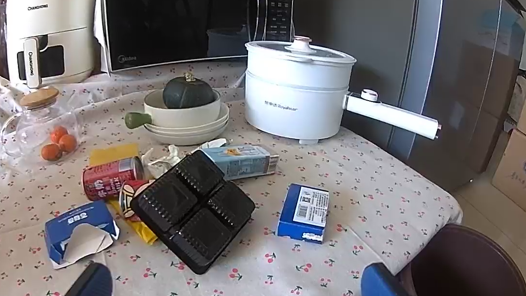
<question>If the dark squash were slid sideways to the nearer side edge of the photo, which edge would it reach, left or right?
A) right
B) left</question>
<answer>B)</answer>
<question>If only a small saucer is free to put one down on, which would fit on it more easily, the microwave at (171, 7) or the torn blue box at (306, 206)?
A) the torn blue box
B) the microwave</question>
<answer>A)</answer>
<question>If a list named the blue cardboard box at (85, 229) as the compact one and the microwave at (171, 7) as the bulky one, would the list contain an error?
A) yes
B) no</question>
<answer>B)</answer>
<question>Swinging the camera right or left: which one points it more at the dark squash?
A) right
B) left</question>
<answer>B)</answer>
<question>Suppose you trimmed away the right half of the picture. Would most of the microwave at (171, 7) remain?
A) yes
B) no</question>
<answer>A)</answer>
